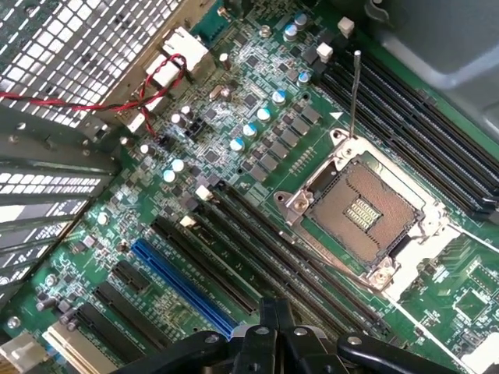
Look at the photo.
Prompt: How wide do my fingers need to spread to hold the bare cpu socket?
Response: 0.09 m.

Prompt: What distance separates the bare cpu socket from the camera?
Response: 0.20 m.

